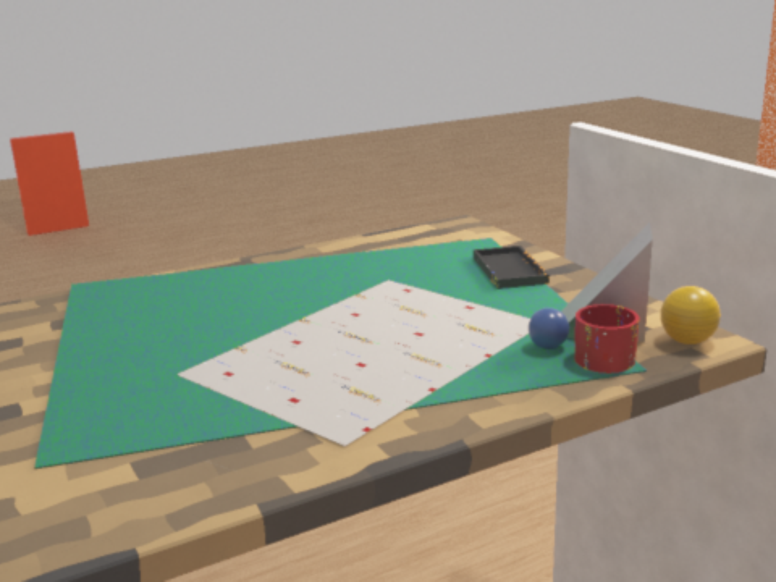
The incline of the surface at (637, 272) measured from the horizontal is 90°.
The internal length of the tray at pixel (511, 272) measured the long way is 4 inches.
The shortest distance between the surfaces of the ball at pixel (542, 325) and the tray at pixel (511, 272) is 6 inches.
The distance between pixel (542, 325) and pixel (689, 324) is 5 inches.
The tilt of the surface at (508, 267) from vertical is 88°.
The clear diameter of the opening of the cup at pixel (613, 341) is 2 inches.
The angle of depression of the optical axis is 21°.
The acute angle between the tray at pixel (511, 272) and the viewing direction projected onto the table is 9°.
